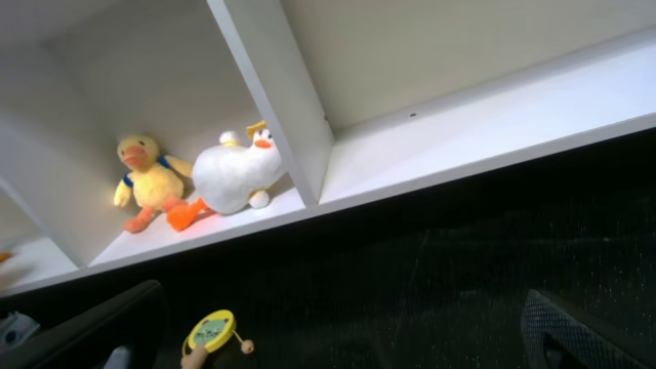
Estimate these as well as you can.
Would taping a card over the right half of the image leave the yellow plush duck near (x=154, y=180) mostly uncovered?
Yes.
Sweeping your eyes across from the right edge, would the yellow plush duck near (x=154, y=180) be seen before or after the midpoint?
After.
